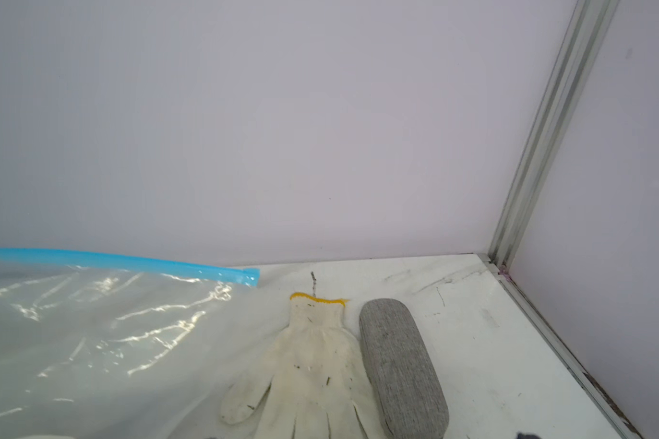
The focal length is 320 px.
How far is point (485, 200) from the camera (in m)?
0.522
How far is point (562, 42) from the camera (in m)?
0.410
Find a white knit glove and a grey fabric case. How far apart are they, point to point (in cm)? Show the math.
White knit glove: pixel (311, 367), depth ≈ 32.6 cm
Grey fabric case: pixel (398, 363), depth ≈ 31.1 cm
Difference in the image plane ≈ 8.6 cm
Depth difference = 32.6 - 31.1 = 1.5 cm
Straight-line distance = sqrt(difference in the image plane^2 + depth difference^2) = sqrt(8.6^2 + 1.5^2) = 8.7 cm
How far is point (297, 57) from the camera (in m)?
0.359
